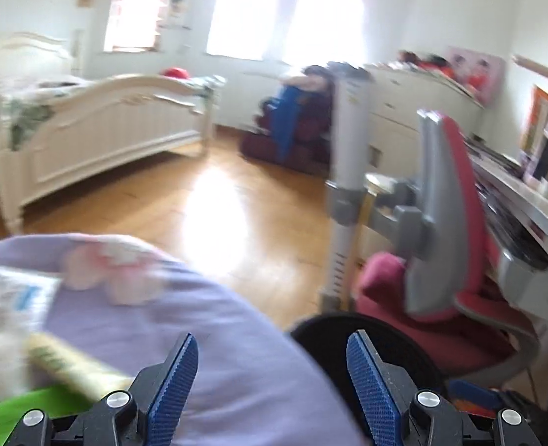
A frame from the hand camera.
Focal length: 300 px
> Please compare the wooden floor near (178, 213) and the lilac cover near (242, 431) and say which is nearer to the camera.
the lilac cover
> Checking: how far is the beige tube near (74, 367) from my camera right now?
approx. 156 millimeters
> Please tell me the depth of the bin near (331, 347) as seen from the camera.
approx. 465 millimeters
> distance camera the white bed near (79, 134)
approx. 1335 millimeters
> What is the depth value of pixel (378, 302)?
approx. 575 millimeters
